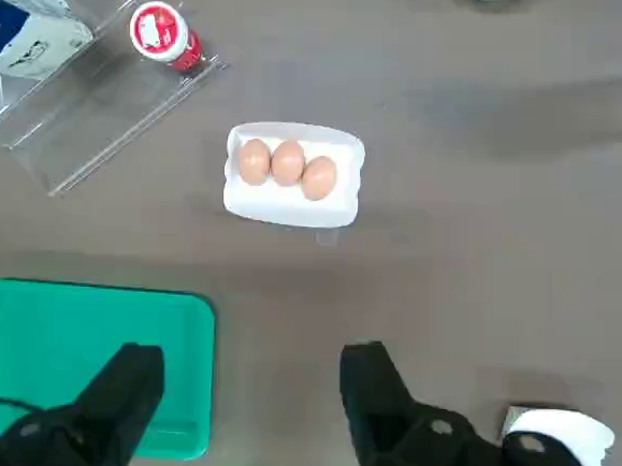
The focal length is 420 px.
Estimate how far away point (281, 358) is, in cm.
60.7
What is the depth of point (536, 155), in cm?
54.1
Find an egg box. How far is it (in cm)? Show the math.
Location: (268, 202)
Opposite edges: (226, 165), (359, 183)
Span in pixels = √((359 - 226)² + (183 - 165)²) = 134 px
True span ≈ 17.2 cm
Depth = focal length × true span / span in pixels = 420 × 17.2 / 134 = 53.9 cm
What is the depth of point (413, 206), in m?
0.559
